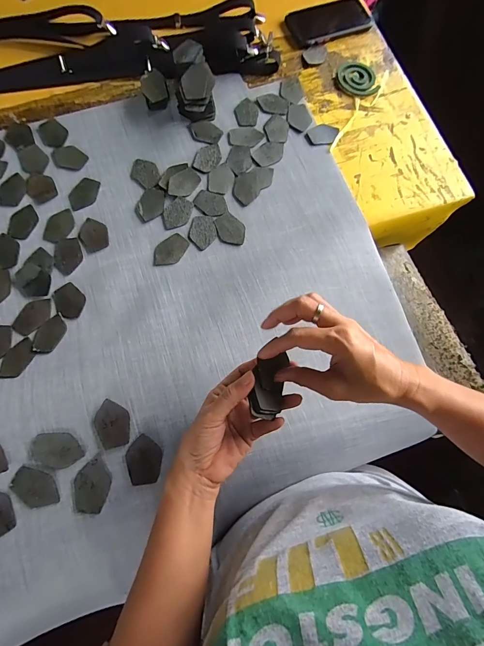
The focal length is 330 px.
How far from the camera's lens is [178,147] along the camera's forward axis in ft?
1.724

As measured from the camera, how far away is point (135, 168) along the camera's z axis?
0.513 meters

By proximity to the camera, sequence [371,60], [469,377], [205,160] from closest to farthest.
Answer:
[469,377] < [205,160] < [371,60]

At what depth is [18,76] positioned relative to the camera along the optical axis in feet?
1.849

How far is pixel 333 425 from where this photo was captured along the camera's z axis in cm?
41.7

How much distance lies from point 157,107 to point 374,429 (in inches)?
23.72

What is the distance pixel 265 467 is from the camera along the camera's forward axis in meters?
0.394

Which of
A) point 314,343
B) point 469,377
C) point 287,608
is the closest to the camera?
point 287,608

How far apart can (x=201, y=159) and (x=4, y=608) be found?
0.621 meters

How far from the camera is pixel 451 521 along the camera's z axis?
0.738 ft

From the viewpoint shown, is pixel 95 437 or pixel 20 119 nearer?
pixel 95 437

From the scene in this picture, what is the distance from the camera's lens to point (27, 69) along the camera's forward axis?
0.568 m

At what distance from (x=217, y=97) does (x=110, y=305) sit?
40.2cm

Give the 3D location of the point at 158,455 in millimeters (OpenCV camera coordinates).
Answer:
(-96, 152, 375)

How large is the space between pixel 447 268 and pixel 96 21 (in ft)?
4.950

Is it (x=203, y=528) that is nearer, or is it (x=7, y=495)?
(x=203, y=528)

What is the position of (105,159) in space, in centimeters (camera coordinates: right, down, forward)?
(-21.5, -25.8, 51.6)

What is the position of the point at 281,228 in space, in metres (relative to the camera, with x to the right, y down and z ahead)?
(0.059, -0.143, 0.493)

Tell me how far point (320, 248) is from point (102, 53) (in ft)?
1.692

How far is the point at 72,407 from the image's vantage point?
376 millimetres

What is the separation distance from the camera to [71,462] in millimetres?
366

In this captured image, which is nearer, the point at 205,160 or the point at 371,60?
the point at 205,160

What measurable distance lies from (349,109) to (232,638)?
2.270 feet
